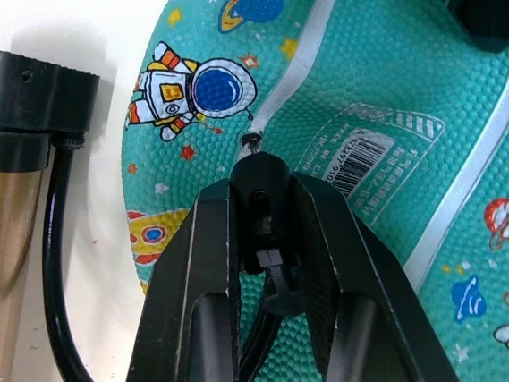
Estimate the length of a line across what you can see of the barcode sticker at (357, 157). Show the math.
Actual size ≈ 1.1 cm
Edges: (342, 145), (372, 170)
Size in pixels = √((372 − 342)² + (170 − 145)²) = 39 px
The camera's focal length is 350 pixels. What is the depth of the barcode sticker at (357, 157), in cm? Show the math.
Distance from the camera = focal length × actual size ÷ size in pixels = 350 × 1.1 ÷ 39 = 9.9 cm
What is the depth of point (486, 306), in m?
0.083
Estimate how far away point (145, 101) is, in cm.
11.1
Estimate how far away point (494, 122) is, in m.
0.087
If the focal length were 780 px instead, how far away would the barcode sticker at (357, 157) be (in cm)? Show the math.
Distance from the camera = focal length × actual size ÷ size in pixels = 780 × 1.1 ÷ 39 = 22.0 cm
